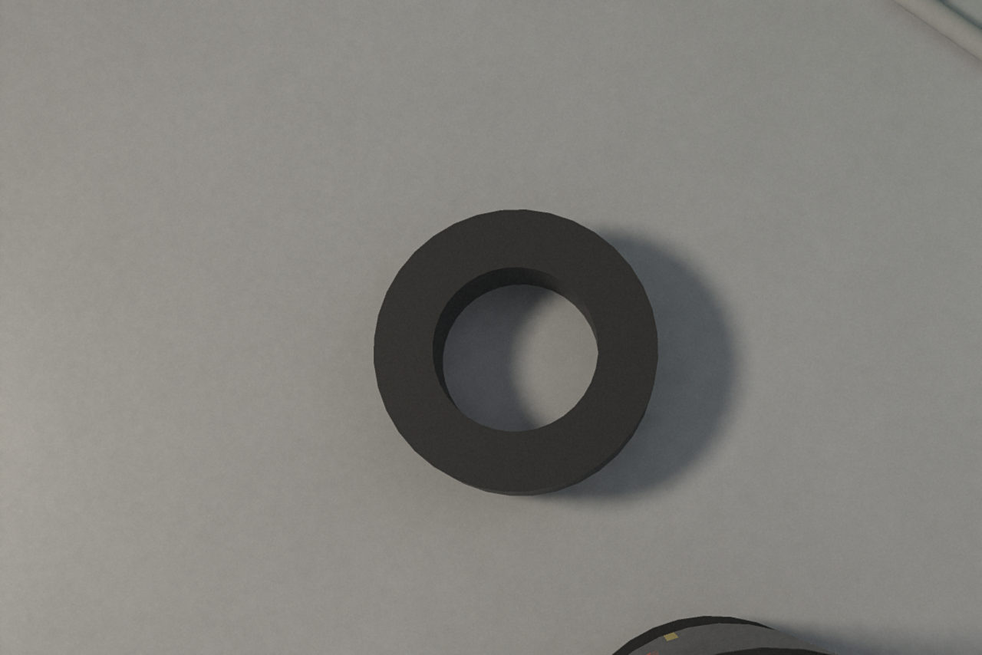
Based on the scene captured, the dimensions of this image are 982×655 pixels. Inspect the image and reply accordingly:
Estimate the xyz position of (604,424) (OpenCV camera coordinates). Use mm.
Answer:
(22, 18, 292)

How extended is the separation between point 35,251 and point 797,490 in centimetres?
16.6

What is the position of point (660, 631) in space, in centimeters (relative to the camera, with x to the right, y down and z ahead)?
(3.1, 5.6, 28.2)

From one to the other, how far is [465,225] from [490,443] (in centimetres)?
4.3

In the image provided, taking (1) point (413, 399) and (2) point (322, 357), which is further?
(2) point (322, 357)

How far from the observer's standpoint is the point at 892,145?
0.315m

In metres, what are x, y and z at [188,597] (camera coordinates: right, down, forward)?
(-0.062, 0.055, 0.312)

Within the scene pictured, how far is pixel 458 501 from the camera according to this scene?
0.311 meters

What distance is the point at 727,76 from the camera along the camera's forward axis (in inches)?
12.60

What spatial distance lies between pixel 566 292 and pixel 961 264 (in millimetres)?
80

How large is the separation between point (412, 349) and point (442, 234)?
0.077 feet

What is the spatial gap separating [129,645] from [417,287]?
0.094 metres

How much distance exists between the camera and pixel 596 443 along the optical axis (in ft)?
0.956

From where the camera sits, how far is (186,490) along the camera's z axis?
315 millimetres

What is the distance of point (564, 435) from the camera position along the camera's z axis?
0.292m

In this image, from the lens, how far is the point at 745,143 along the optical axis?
317 millimetres

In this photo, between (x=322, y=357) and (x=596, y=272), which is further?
(x=322, y=357)

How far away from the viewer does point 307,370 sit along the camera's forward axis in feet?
1.041

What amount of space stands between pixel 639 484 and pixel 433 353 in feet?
0.163

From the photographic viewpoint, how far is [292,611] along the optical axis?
1.017ft
